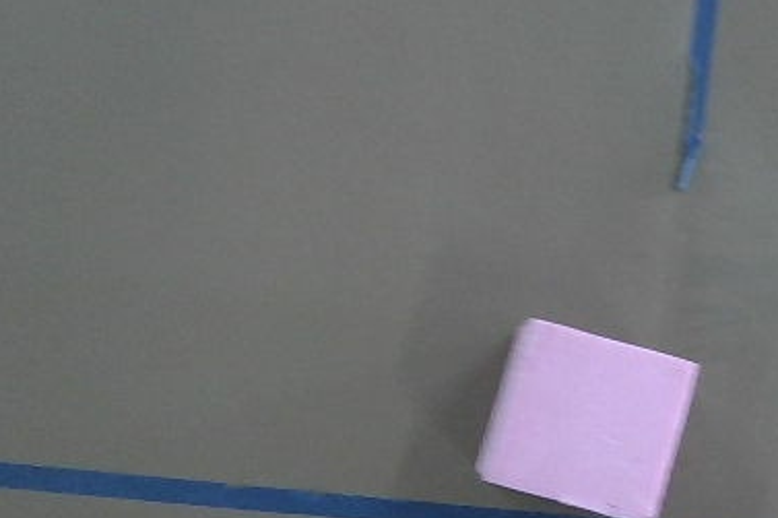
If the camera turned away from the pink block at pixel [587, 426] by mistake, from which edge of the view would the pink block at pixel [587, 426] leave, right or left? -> right
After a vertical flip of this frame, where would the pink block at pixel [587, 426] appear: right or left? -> right
